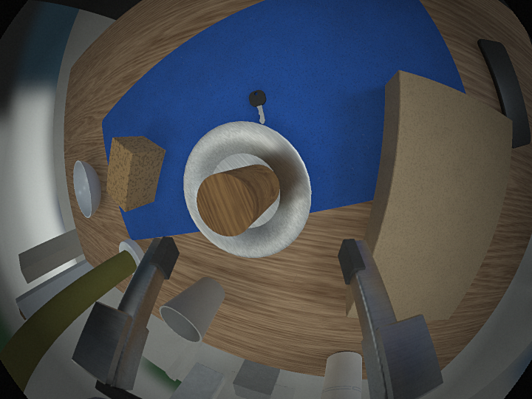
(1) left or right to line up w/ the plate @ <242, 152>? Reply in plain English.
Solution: Left, no doubt.
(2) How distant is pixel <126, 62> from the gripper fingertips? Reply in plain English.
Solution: Distance is 0.419 m.
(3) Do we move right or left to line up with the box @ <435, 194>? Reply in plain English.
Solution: Right.
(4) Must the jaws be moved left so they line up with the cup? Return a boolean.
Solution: true
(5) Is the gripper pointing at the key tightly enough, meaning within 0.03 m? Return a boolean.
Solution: false
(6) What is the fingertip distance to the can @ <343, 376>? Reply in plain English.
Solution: 0.293 m from the fingertips.
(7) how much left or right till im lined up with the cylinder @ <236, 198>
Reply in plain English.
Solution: Around 0.016 m to the left.
